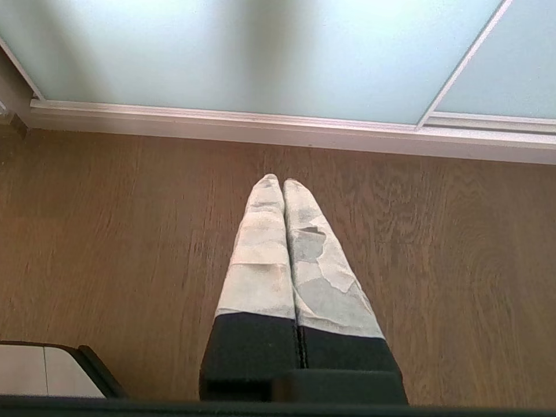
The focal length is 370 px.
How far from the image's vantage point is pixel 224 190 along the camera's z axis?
2.628 ft

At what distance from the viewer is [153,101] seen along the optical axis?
2.500 feet

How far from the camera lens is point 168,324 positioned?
2.235 ft

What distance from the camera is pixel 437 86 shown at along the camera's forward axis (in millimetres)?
711

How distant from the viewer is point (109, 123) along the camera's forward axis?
797 mm

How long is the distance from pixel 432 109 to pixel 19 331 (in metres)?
0.897

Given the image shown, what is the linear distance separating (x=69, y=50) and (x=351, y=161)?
0.613m

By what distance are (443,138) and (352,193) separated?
0.228 meters

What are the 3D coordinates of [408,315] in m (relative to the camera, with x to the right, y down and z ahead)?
(0.253, 0.208, 0.747)

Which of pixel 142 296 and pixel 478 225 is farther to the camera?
pixel 478 225

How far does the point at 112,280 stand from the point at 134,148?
30.1 cm

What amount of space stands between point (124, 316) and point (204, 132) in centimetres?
42.2

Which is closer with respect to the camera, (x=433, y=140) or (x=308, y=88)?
(x=308, y=88)

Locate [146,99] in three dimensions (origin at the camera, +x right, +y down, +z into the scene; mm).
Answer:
(-276, -229, 758)

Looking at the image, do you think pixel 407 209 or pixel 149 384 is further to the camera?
pixel 407 209

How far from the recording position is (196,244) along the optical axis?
74.7cm

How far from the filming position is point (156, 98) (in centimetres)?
75.3

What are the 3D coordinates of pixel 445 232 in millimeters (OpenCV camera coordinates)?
(356, 51, 824)

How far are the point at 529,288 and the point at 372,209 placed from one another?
352 mm

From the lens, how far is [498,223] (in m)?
0.849

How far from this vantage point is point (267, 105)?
2.507ft
